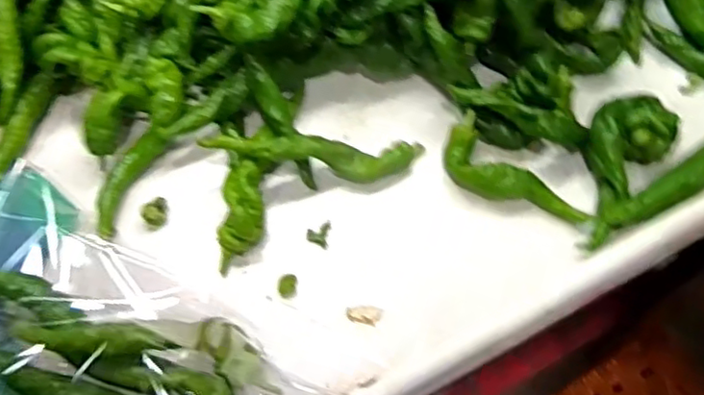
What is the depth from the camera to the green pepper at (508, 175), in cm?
59.9
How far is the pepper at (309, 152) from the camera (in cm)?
60.0
